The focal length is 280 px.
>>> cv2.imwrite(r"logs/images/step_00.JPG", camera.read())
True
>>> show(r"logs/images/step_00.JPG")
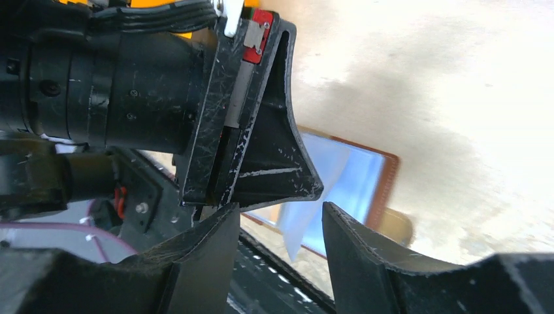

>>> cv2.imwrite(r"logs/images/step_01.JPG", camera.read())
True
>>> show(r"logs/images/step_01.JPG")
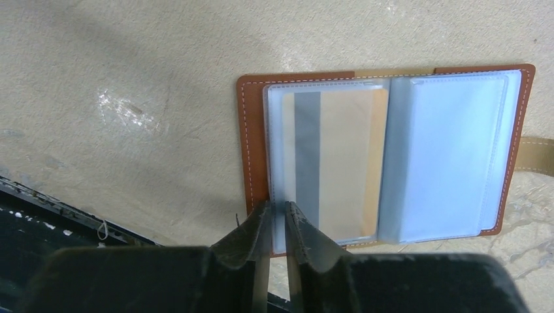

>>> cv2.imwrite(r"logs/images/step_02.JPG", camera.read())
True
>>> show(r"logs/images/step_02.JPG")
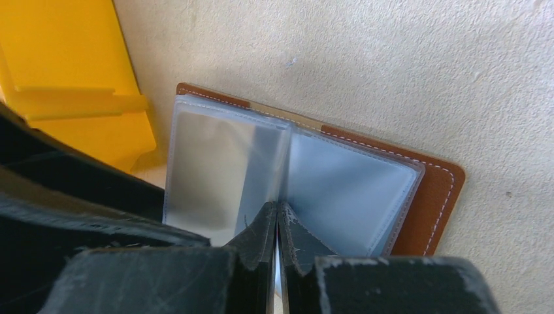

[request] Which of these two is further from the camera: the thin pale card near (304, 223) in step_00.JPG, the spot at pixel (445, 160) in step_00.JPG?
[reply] thin pale card near (304, 223) in step_00.JPG
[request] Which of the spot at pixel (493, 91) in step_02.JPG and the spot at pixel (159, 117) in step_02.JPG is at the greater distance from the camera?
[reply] spot at pixel (159, 117) in step_02.JPG
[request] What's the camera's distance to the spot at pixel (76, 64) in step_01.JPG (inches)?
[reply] 5.0
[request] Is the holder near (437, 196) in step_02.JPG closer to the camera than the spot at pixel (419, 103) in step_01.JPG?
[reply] Yep.
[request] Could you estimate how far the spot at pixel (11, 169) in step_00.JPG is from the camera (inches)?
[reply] 10.7
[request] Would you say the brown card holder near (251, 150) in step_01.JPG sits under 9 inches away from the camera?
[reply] Yep.
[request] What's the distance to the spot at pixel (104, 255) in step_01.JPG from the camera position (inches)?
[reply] 1.3
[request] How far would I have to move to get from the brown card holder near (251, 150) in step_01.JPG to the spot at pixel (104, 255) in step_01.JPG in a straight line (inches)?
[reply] 4.6
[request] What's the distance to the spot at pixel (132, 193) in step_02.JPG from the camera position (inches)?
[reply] 5.6
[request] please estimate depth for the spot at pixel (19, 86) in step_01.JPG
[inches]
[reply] 5.0
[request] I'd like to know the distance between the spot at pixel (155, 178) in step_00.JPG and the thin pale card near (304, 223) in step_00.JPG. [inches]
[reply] 8.3
